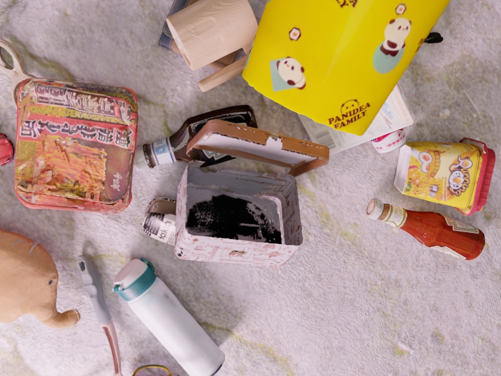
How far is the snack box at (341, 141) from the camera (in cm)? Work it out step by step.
Edge pixels: (309, 137), (409, 106)
Real size ~ 15.9 cm
Apparent size = sqrt((409 - 309)**2 + (137 - 106)**2) = 105 px
Focal length ~ 510 px
Distance from the camera = focal length * real size / apparent size = 510 * 15.9 / 105 = 77.2 cm
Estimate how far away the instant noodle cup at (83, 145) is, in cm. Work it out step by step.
Edge pixels: (75, 82), (75, 210)
Real size ~ 18.5 cm
Apparent size = 210 - 82 = 128 px
Distance from the camera = focal length * real size / apparent size = 510 * 18.5 / 128 = 73.7 cm
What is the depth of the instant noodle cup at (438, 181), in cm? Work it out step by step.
Edge pixels: (394, 176), (492, 176)
Real size ~ 15.5 cm
Apparent size = 492 - 394 = 98 px
Distance from the camera = focal length * real size / apparent size = 510 * 15.5 / 98 = 80.7 cm
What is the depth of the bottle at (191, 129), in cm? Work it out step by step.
Edge pixels: (143, 155), (257, 126)
Real size ~ 18.0 cm
Apparent size = sqrt((257 - 143)**2 + (155 - 126)**2) = 118 px
Distance from the camera = focal length * real size / apparent size = 510 * 18.0 / 118 = 77.8 cm
